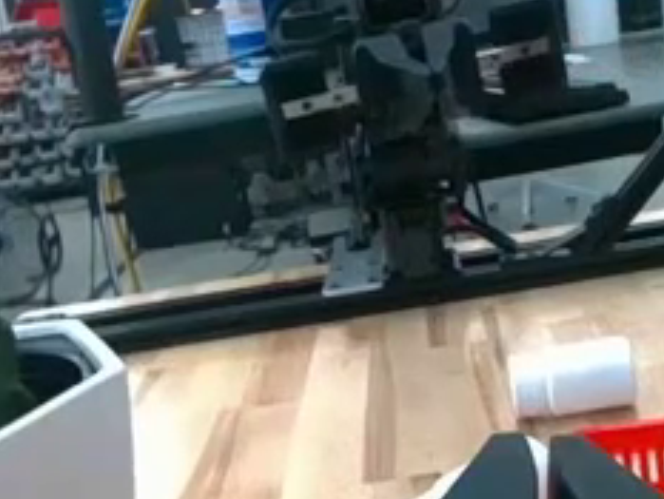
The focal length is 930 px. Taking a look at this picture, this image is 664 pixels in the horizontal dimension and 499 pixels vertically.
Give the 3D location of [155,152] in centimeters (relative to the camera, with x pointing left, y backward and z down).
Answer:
(20.8, -116.0, -11.5)

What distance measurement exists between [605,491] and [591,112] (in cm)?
104.1

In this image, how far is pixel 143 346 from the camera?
81.6 cm

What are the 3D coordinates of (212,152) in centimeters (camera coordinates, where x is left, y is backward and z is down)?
(14.0, -115.9, -11.6)

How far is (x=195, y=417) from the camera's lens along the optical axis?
0.648 m

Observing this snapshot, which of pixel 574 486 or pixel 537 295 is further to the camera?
pixel 537 295

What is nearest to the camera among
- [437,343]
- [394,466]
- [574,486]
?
[574,486]

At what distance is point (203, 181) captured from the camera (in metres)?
1.182

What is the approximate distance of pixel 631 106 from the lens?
1.062m

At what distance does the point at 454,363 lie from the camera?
0.652 meters

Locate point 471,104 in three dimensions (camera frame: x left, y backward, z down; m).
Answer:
(-0.091, -0.597, -0.093)

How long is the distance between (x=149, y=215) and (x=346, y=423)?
0.681 metres

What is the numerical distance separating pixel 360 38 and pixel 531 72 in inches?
4.39

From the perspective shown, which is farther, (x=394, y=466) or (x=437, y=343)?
(x=437, y=343)

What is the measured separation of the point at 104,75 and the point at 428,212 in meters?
0.502

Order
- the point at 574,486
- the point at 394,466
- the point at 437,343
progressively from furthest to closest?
the point at 437,343, the point at 394,466, the point at 574,486

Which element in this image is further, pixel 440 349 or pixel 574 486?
pixel 440 349

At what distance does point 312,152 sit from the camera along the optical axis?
59.9 cm

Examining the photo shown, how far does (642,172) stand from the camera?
0.739 metres

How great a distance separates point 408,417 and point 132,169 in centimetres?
68.7

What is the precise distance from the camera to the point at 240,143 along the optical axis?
45.46 inches

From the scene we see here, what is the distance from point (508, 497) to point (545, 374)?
47.0 cm

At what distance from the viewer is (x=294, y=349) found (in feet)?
2.438
